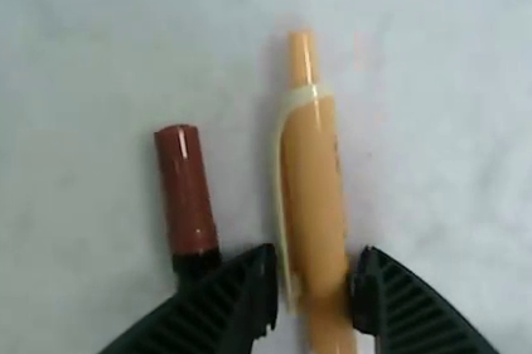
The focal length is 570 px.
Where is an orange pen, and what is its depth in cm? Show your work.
Pixel: (314, 234)
Opposite edges: (282, 257), (345, 251)
Size in pixels = √((345 − 282)² + (257 − 251)²) = 63 px
Physical size ≈ 1.5 cm
Depth = focal length × physical size / size in pixels = 570 × 1.5 / 63 = 13.6 cm
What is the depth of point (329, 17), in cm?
12.8
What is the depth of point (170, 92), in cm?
12.5
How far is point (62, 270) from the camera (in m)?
0.128
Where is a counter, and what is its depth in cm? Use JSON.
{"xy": [521, 58], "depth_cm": 13.1}
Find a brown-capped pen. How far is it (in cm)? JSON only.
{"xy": [183, 192], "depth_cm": 12.6}
